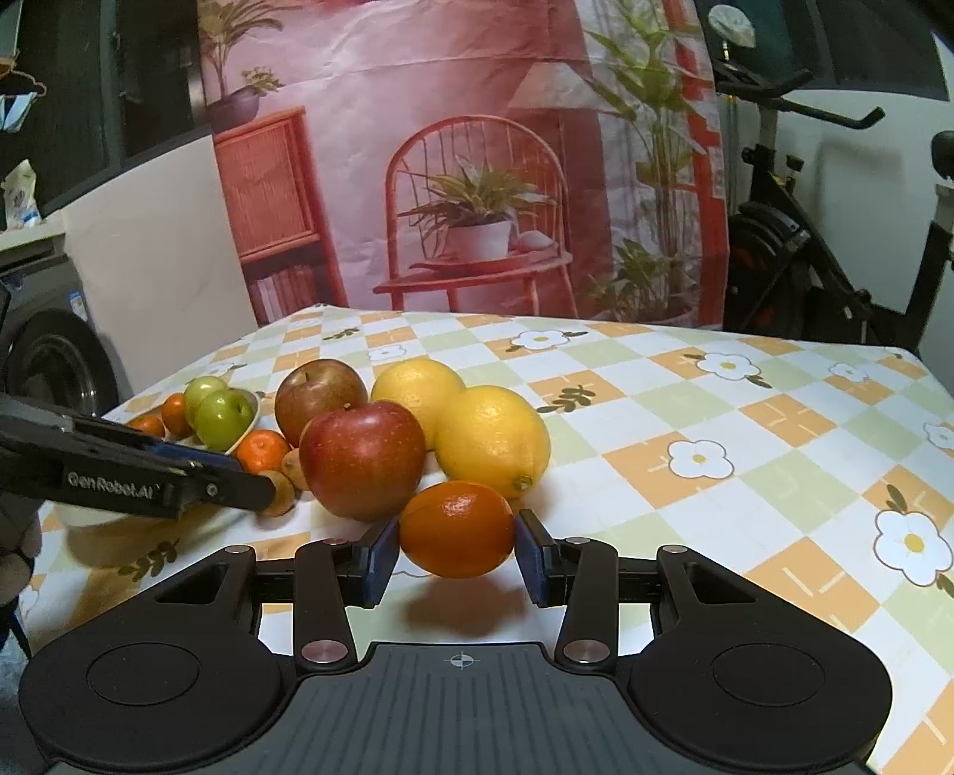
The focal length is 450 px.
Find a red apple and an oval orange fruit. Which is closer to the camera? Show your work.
Red apple: at (359, 456), depth ~ 19.2 cm
Oval orange fruit: at (455, 528), depth ~ 13.1 cm
Depths: 13.1 < 19.2
Closer to the camera: oval orange fruit
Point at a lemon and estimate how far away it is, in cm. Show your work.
Pixel: (492, 440)
Endpoints: (440, 420), (549, 458)
Size in pixels = sqrt((549 - 440)**2 + (458 - 420)**2) = 115 px
Actual size ~ 5.6 cm
Depth = focal length * actual size / size in pixels = 450 * 5.6 / 115 = 21.9 cm
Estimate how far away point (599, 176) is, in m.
0.896
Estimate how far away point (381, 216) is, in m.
0.859
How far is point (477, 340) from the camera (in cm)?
44.4
